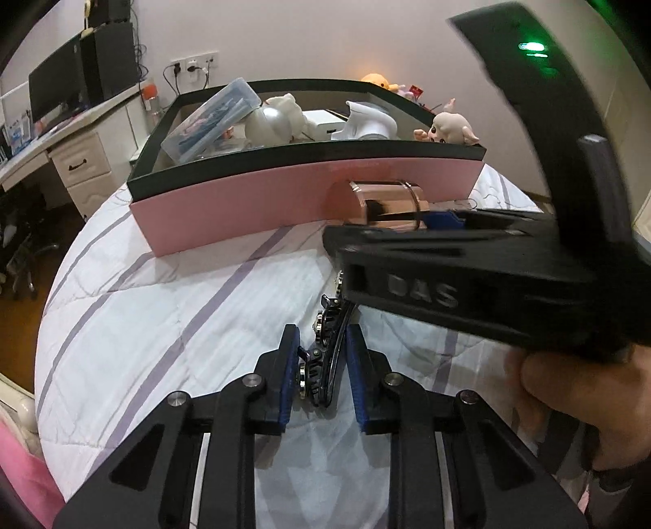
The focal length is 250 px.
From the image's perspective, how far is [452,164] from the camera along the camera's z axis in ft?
0.567

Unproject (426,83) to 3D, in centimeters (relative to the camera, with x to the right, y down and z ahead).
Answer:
(59.5, -102.7, 102.5)

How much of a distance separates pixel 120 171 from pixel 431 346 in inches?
45.05

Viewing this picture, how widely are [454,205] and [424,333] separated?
0.462ft

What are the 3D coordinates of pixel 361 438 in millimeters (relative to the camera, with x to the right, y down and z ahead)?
(18, 75, 91)

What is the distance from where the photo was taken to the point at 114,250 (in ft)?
0.464

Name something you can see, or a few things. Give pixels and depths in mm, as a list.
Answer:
- canister (387, 204): 131 mm
- black hair clip (324, 346): 113 mm

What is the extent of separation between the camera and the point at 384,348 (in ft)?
0.396

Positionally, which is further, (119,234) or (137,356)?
(119,234)

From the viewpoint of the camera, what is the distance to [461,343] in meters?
0.125

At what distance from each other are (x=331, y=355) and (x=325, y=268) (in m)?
0.058

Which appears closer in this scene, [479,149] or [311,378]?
[311,378]

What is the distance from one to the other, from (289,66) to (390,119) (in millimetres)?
1110

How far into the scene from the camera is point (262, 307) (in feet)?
0.424

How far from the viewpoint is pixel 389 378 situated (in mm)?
77

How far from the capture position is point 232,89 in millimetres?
165

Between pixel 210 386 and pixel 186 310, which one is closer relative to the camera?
pixel 210 386

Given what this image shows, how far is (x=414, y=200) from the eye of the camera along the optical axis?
0.135 metres
